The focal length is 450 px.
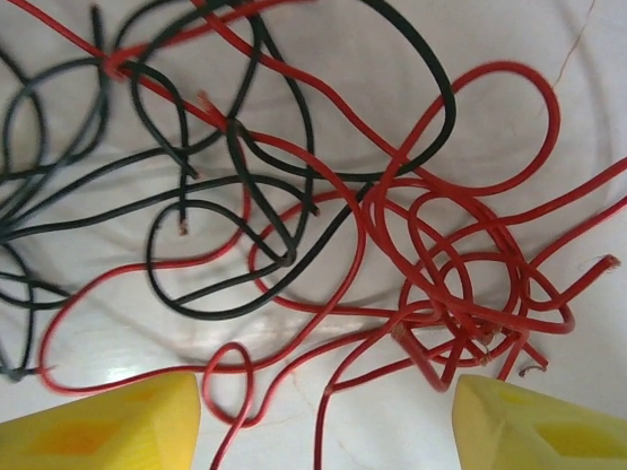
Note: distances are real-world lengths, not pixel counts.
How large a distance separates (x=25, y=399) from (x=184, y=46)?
0.630 feet

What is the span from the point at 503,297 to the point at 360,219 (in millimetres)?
66

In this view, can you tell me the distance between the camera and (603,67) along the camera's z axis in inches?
5.98

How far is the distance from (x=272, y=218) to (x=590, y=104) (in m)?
0.121

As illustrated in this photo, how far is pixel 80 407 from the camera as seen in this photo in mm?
75

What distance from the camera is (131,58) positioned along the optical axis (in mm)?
175

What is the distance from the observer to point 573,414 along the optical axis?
0.072 meters

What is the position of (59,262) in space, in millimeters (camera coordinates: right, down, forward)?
(-116, 13, 204)

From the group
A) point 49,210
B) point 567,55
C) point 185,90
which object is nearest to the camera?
point 567,55

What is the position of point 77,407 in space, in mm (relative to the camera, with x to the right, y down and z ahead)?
(-40, 29, 75)

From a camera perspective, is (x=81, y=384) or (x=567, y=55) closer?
(x=567, y=55)

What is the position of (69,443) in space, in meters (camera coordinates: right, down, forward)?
(-0.040, 0.034, 0.072)

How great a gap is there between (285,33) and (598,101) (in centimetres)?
11.6

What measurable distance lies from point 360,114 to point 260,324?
0.099 metres

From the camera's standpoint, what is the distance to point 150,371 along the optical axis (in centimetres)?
21.1

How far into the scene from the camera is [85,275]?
204 millimetres

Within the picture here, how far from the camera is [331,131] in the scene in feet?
0.563

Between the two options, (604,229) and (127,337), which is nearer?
(604,229)

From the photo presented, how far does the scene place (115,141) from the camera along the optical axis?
18.6 centimetres

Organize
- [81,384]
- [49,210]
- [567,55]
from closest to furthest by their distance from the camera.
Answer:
[567,55], [49,210], [81,384]

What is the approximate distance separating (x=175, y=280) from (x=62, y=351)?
0.241 feet

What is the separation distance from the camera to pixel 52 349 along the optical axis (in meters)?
0.216

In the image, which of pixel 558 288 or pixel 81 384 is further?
pixel 81 384
